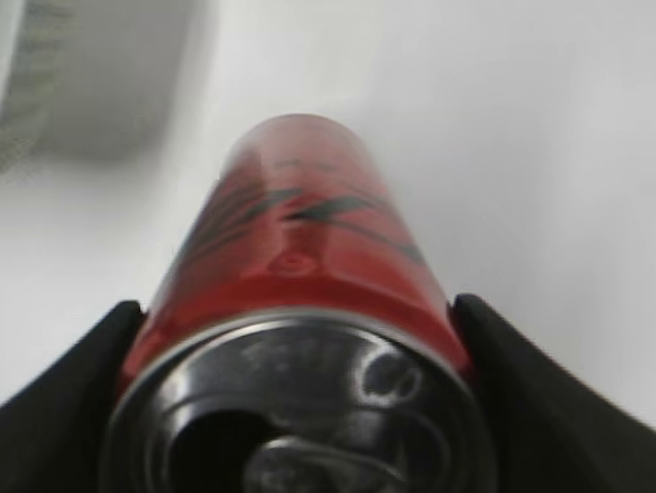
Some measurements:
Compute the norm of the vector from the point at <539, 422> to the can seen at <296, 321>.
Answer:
Roughly 1.3 in.
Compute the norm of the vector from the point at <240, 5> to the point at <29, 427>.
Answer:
Roughly 10.2 in.
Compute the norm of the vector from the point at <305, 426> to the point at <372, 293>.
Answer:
Roughly 0.8 in.
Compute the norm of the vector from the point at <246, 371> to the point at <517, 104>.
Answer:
Roughly 10.5 in.
